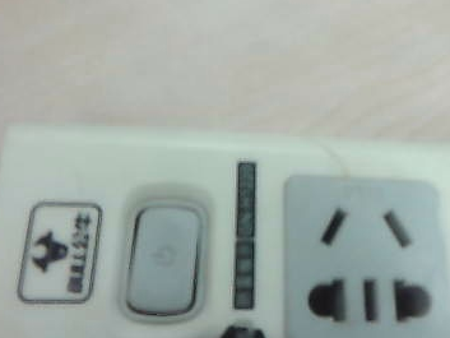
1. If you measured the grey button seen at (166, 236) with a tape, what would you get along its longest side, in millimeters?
Best guess, 20 millimeters.
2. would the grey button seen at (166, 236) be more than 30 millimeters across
no
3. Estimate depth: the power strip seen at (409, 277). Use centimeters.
Somewhere near 11.8 centimeters.
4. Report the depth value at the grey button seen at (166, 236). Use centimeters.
11.2 centimeters or so.
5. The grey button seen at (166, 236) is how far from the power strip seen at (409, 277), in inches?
roughly 1.9 inches
